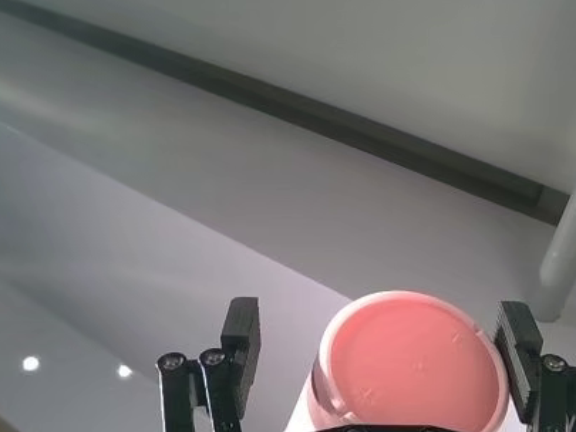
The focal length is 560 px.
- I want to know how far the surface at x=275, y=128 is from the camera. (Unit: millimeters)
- Roughly 1149mm.
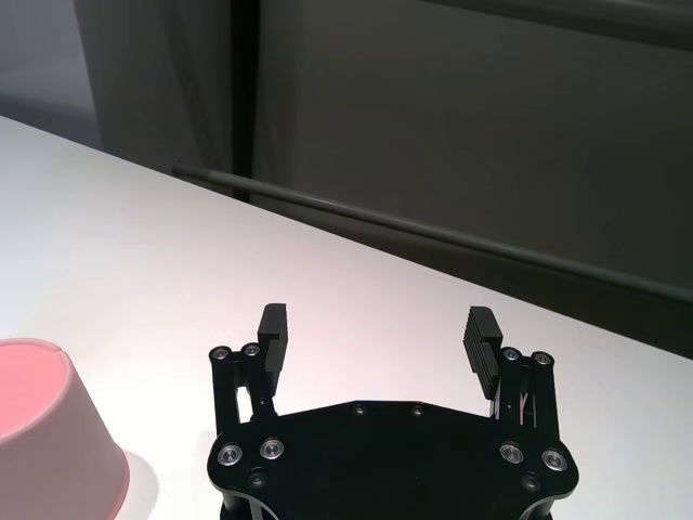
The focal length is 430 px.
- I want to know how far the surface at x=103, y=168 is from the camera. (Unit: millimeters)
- Roughly 484mm.
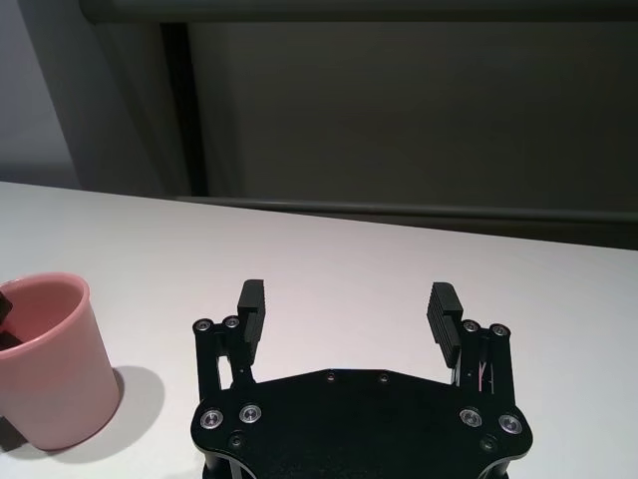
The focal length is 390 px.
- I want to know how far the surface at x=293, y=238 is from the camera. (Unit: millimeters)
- Roughly 438mm.
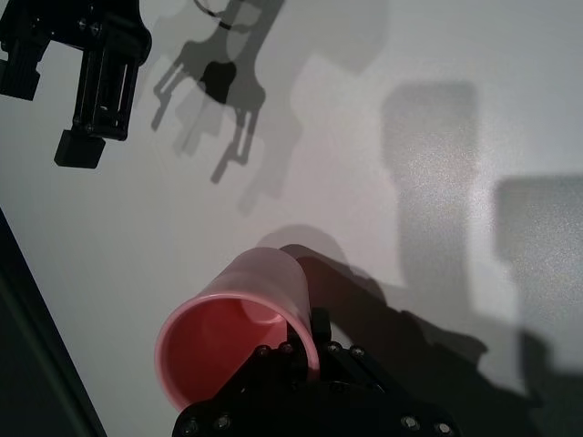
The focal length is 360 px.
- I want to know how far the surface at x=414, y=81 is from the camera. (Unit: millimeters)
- Roughly 206mm.
